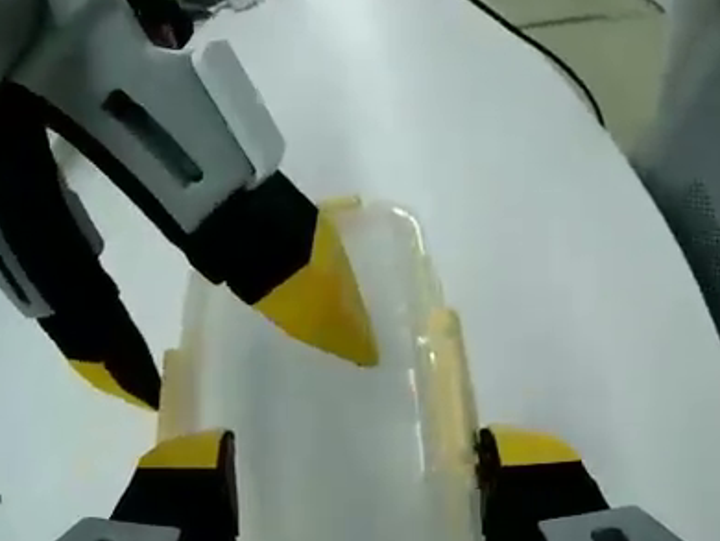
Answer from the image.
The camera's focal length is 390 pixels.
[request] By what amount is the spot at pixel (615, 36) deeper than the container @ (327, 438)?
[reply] 129.0 cm.
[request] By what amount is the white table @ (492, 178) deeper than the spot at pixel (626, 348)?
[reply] 7.3 cm.
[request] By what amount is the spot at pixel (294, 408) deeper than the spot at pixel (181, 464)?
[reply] 12.0 cm.
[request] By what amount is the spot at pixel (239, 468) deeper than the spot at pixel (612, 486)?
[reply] 5.4 cm.
